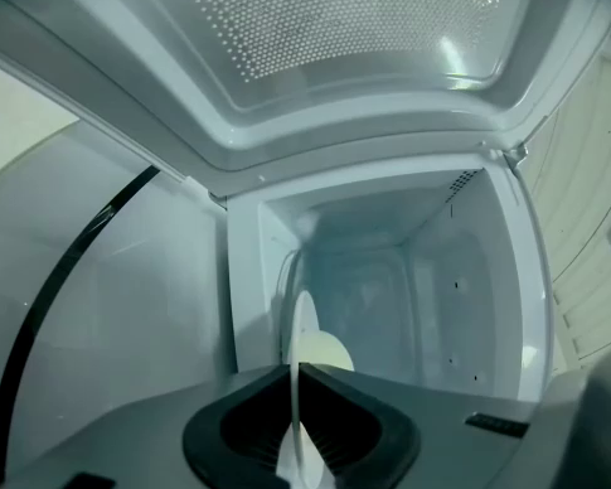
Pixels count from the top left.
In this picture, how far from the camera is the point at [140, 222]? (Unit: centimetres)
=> 9.1 centimeters
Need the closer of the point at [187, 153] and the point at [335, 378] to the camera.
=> the point at [335, 378]
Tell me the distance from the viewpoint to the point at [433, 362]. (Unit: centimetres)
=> 24.2 centimeters
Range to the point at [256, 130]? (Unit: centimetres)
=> 9.7 centimeters
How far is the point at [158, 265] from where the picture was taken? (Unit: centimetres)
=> 9.8 centimeters
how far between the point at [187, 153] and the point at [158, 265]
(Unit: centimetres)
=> 7.0 centimeters
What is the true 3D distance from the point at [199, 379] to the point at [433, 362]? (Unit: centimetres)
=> 33.1 centimeters
